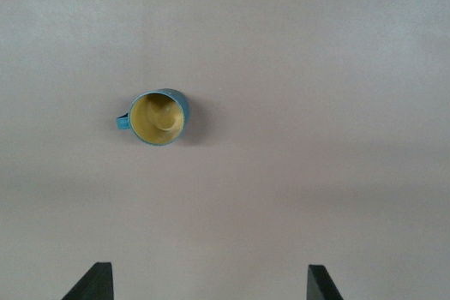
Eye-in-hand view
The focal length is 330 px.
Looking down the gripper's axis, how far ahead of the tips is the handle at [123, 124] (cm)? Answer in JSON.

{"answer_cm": 35.5}

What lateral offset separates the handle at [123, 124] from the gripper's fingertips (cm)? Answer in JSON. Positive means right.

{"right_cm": -15.7}

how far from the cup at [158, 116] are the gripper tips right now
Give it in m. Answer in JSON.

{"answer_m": 0.448}

